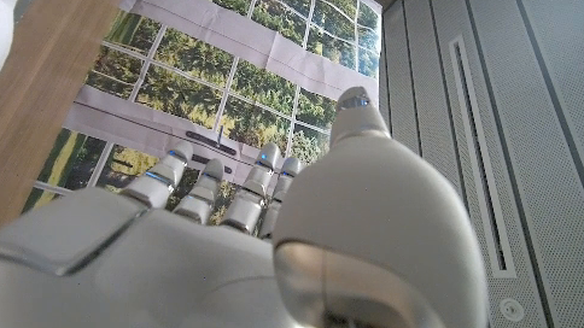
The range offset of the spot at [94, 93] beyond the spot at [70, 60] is 87 millimeters.
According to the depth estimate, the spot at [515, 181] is 1214 millimeters from the camera.
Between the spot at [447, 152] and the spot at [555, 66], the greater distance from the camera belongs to the spot at [447, 152].
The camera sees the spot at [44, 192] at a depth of 469 millimeters.
